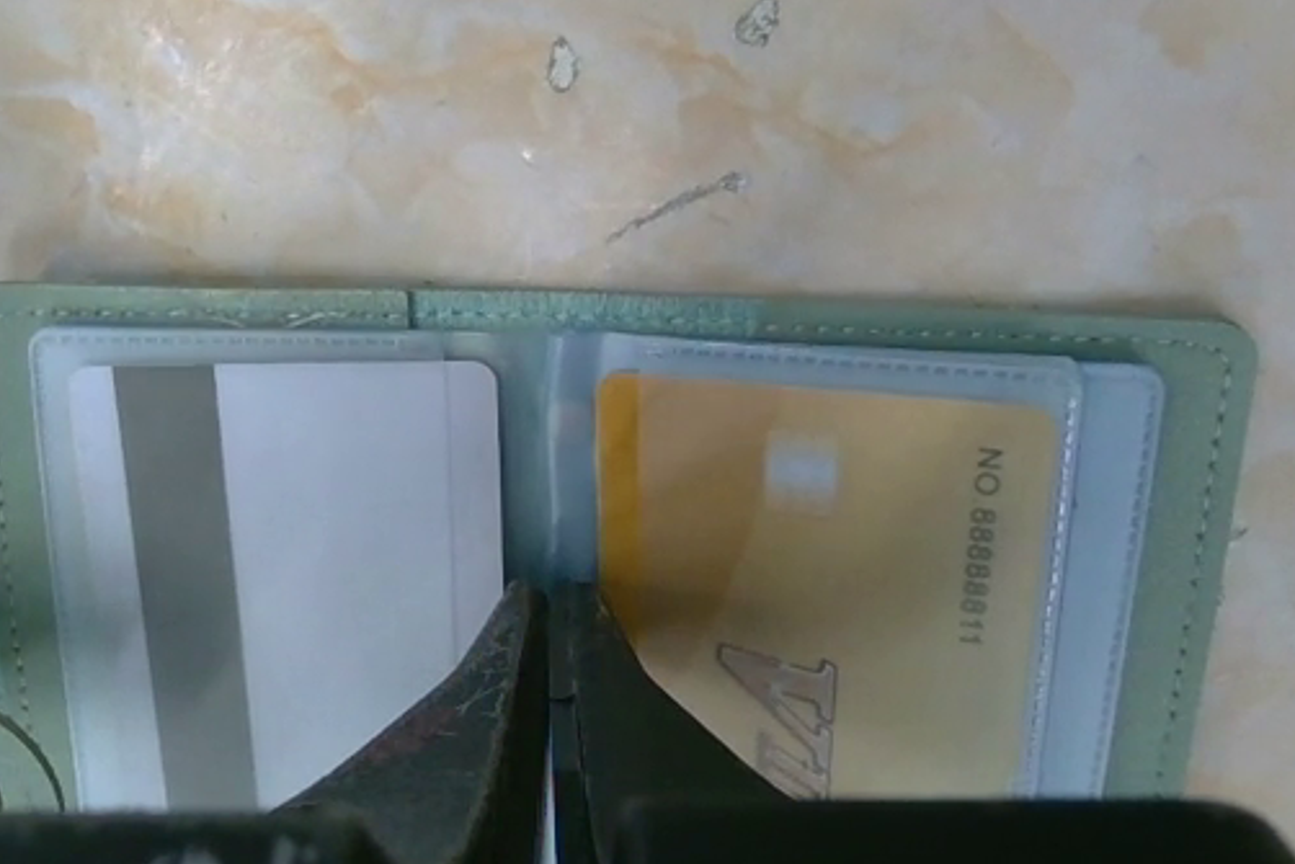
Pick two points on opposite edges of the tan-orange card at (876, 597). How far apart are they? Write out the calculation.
Real size ≈ 5.9 cm
Endpoints: (601, 575), (1041, 611)
Apparent size = √((1041 − 601)² + (611 − 575)²) = 441 px
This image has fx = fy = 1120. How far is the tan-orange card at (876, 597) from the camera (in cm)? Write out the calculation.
Distance = focal length × real size ÷ apparent size = 1120 × 5.9 ÷ 441 = 15.0 cm
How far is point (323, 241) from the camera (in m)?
0.147
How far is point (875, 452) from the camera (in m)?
0.142
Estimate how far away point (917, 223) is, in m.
0.135
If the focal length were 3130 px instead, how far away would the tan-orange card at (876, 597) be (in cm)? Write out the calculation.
Distance = focal length × real size ÷ apparent size = 3130 × 5.9 ÷ 441 = 41.9 cm
